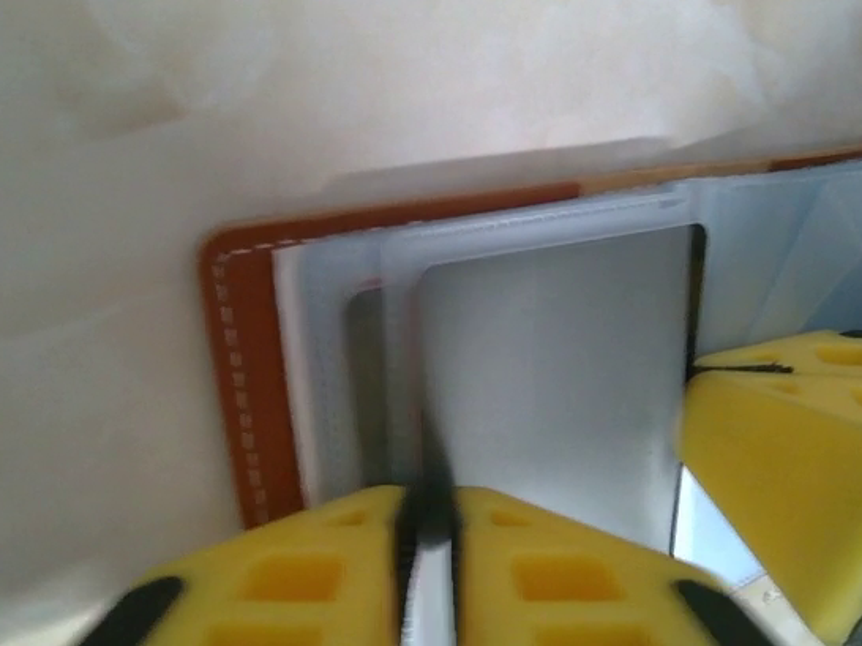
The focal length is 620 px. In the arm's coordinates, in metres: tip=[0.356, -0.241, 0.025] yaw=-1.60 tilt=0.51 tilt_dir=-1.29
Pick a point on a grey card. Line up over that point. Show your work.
Grey card: at (551, 378)
Going straight down, the gripper lands at: (419, 505)
Error right in the picture: about 0.024 m
Error up in the picture: about 0.017 m
Picture right, in the arm's axes = (cos(yaw), sin(yaw)) = (cos(-1.60), sin(-1.60)) = (-0.029, -1.000)
Picture up, in the arm's axes = (-sin(yaw), cos(yaw)) = (1.000, -0.029)
Move = error right * picture right + error up * picture up = 0.024 * (-0.029, -1.000) + 0.017 * (1.000, -0.029) = (0.016, -0.024) m
Goal = tip + move = (0.356, -0.241) + (0.016, -0.024) = (0.372, -0.265) m
Distance to move = sqrt(0.016^2 + (-0.024)^2) = 0.029 m
Lined up already (within 0.02 m)? 0.029 >= 0.02, so no
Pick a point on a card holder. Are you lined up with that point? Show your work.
Card holder: at (236, 378)
Going straight down, the gripper lands at: (419, 505)
Error right in the picture: about -0.025 m
Error up in the picture: about 0.024 m
Picture right, in the arm's axes = (cos(yaw), sin(yaw)) = (cos(-1.60), sin(-1.60)) = (-0.029, -1.000)
Picture up, in the arm's axes = (-sin(yaw), cos(yaw)) = (1.000, -0.029)
Move = error right * picture right + error up * picture up = -0.025 * (-0.029, -1.000) + 0.024 * (1.000, -0.029) = (0.025, 0.024) m
Goal = tip + move = (0.356, -0.241) + (0.025, 0.024) = (0.381, -0.217) m
Distance to move = sqrt(0.025^2 + 0.024^2) = 0.035 m
Lined up (within 0.02 m)? 0.035 >= 0.02, so no
